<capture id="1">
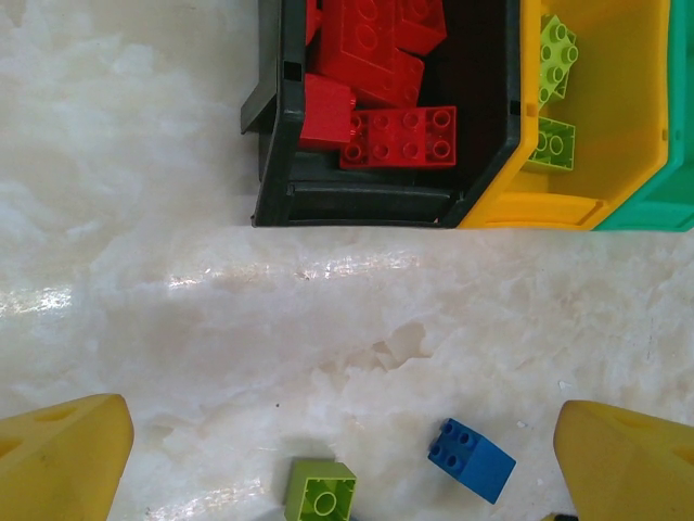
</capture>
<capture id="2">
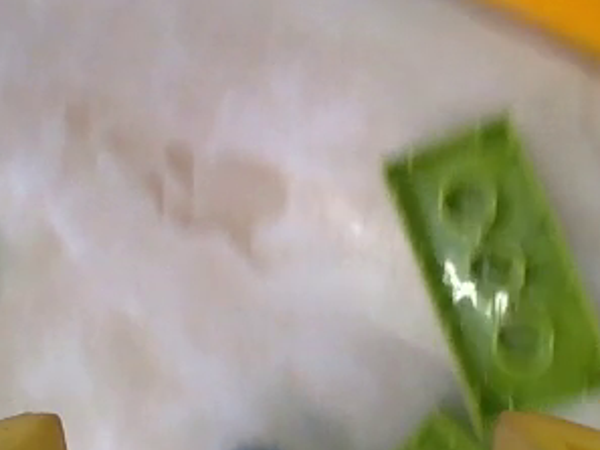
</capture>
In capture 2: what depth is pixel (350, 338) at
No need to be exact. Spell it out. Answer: two hundred eight millimetres
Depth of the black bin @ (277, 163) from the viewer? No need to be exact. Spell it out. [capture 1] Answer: one hundred seventy-six millimetres
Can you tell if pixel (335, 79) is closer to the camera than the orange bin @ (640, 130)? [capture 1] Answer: yep
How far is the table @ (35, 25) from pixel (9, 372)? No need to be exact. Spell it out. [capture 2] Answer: one hundred six millimetres
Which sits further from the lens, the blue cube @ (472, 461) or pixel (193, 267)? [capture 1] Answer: the blue cube @ (472, 461)
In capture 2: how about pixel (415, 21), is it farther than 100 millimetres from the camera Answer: yep
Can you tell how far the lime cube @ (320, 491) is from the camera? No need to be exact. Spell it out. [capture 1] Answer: two hundred thirty-three millimetres
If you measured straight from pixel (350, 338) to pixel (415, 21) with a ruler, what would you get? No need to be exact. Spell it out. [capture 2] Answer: eighty-four millimetres
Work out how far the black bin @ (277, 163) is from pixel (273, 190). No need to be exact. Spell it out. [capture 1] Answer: fifteen millimetres
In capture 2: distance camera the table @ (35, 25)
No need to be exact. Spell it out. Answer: two hundred forty-two millimetres
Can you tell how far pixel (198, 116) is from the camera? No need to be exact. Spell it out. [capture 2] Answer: two hundred twenty-four millimetres
